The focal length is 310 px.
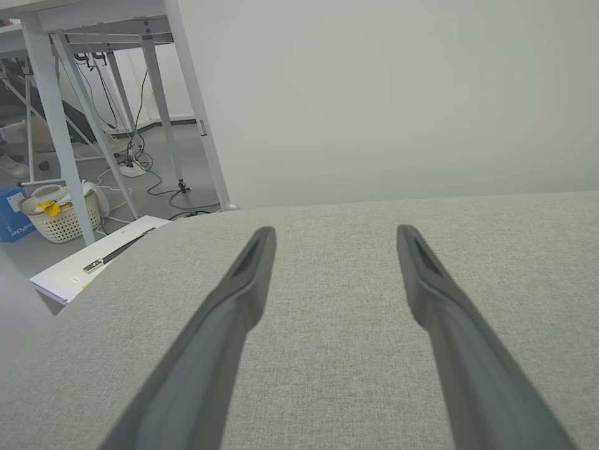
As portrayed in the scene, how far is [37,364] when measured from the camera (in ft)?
0.913

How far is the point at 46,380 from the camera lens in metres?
0.260

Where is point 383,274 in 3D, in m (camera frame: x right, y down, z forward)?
(0.081, 0.048, 0.292)

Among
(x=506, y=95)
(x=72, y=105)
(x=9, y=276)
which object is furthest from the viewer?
(x=72, y=105)

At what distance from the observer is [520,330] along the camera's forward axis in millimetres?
215

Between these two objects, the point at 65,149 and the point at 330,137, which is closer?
the point at 330,137

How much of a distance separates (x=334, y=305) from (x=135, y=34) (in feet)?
4.486

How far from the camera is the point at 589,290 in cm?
23.3

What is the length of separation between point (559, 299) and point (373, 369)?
0.168m

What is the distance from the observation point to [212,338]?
71mm

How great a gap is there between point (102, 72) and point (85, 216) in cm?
170.2

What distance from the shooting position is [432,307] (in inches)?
3.02

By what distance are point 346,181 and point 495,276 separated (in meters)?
0.395

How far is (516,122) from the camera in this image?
1.709ft

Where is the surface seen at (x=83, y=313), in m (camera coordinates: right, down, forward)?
(-0.223, 0.091, 0.329)

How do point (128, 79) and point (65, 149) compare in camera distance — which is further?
point (128, 79)

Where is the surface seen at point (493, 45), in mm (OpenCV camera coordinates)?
(321, -299, 465)

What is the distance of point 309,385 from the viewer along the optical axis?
215mm

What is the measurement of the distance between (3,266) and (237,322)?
1.568 meters

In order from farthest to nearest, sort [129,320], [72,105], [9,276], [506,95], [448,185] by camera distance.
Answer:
[72,105] > [9,276] > [448,185] > [506,95] > [129,320]

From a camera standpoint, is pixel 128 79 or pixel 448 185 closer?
pixel 448 185

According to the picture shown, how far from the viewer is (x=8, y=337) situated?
0.867 m

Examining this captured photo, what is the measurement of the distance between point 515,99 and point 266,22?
1.480 ft
